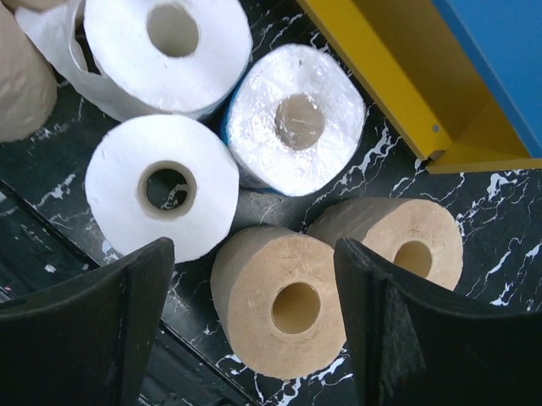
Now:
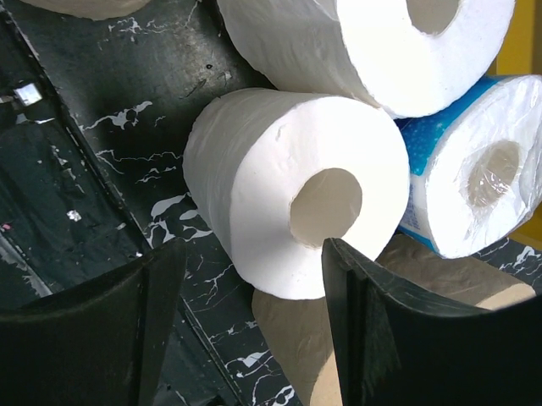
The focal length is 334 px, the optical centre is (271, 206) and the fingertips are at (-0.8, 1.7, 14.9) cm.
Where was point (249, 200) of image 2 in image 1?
[102, 201]
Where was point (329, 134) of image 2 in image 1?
[141, 142]
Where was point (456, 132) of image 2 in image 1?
[238, 105]
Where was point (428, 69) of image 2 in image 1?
[196, 76]
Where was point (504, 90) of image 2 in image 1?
[262, 64]
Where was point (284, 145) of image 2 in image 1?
[111, 159]
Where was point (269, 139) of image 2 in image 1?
[98, 159]
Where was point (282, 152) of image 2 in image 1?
[112, 164]
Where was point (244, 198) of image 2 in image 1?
[98, 200]
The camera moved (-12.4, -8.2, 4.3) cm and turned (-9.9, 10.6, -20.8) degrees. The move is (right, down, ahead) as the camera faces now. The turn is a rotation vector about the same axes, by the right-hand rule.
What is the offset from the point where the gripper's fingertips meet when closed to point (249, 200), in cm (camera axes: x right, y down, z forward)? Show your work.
In image 1: (102, 201)
Lens distortion: small
Without the rotation = (102, 201) rotated by (9.9, -10.6, 20.8) degrees = (35, 57)
Disparity in x = 35 − 249 = -214 px
Pixels from centre = 35 − 271 = -236 px
Depth = (focal length × move right − pixels from centre × move ahead) / disparity = (334 × (-12.4) − (-236) × 4.3) / (-214) = (-4141.6 − (-1014.8)) / (-214) = -3126.8 / (-214) = 14.6 cm
Right of the camera = (x − centre x) × depth / focal length = (249 − 271) × 14.6 / 334 = -1.0 cm
Down from the camera = (y − centre y) × depth / focal length = (200 − 206) × 14.6 / 334 = -0.3 cm
From the fingertips = (right, down, depth) − fingertips = (-1.0, -0.3, 14.6) − (-0.8, 1.7, 14.9) = (-0.2, -2.0, -0.3) cm
Between the fingers? maybe
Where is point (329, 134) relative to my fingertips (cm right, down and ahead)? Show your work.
In image 1: (141, 142)
Lens distortion: small
Without the rotation = (141, 142) rotated by (9.9, -10.6, 20.8) degrees = (102, 9)
Disparity in x = 102 − 329 = -227 px
Pixels from centre = 102 − 271 = -169 px
Depth = (focal length × move right − pixels from centre × move ahead) / disparity = (334 × (-12.4) − (-169) × 4.3) / (-227) = (-4141.6 − (-726.7)) / (-227) = -3414.9 / (-227) = 15.0 cm
Right of the camera = (x − centre x) × depth / focal length = (329 − 271) × 15.0 / 334 = 2.6 cm
Down from the camera = (y − centre y) × depth / focal length = (134 − 206) × 15.0 / 334 = -3.2 cm
From the fingertips = (right, down, depth) − fingertips = (2.6, -3.2, 15.0) − (-0.8, 1.7, 14.9) = (3.4, -4.9, 0.1) cm
Between the fingers? no
